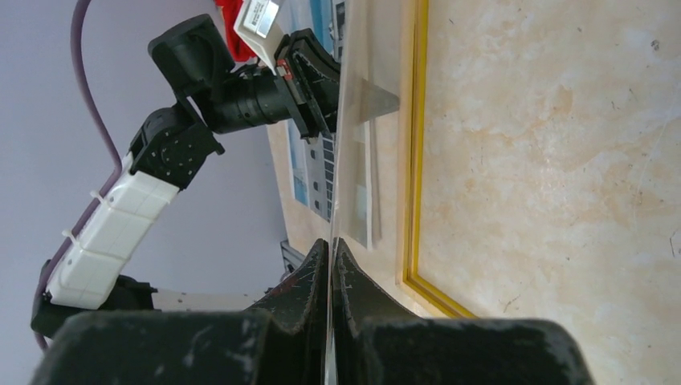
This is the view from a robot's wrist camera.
Judging from the image, how far is the point at [261, 34] from the point at [252, 257]?
A. 47.6 centimeters
B. 69.4 centimeters
C. 101.1 centimeters
B

Estimate the true distance between the point at [9, 123] and the point at [214, 170].
A. 37.2 centimeters
B. 269.2 centimeters
C. 72.0 centimeters
D. 139.2 centimeters
A

Camera-to-point at [438, 245] range?
A. 18.5 centimeters
B. 39.7 centimeters
B

